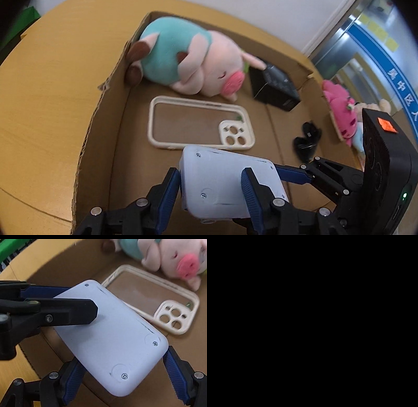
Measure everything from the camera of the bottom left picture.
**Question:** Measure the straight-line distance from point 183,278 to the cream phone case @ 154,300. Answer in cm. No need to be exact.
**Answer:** 6

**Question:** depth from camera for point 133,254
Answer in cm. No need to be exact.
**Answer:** 21

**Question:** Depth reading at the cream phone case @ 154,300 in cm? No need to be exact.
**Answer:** 20

